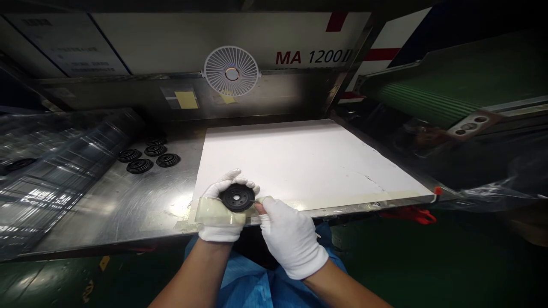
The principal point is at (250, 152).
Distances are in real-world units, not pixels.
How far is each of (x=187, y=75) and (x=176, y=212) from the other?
0.583m

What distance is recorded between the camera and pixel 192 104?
54.5 centimetres

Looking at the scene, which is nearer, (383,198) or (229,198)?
(229,198)

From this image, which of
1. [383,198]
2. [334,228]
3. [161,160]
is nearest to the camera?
[383,198]

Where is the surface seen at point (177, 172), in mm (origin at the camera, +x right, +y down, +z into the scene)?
(-210, 77, 384)

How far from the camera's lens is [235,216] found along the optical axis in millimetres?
219

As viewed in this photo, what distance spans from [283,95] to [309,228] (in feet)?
2.094

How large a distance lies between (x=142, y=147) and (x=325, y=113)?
80.8cm

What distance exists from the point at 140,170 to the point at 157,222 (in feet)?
0.655

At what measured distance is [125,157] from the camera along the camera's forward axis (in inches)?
16.50

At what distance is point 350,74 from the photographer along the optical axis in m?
0.511

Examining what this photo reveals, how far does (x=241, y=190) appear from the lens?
0.264m

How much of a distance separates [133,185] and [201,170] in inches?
6.93

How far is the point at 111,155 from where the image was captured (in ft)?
1.347

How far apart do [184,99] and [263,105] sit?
13.12 inches

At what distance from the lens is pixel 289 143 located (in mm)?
475

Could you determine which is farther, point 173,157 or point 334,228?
point 334,228

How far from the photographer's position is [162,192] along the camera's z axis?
33.3 cm

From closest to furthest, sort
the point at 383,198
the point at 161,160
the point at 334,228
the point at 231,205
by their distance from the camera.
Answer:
the point at 231,205 → the point at 383,198 → the point at 161,160 → the point at 334,228

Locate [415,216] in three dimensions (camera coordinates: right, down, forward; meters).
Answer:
(0.438, 0.227, 0.354)

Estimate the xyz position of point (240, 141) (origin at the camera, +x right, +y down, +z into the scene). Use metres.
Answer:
(-0.037, -0.049, 0.486)

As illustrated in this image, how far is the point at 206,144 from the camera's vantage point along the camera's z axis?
484mm
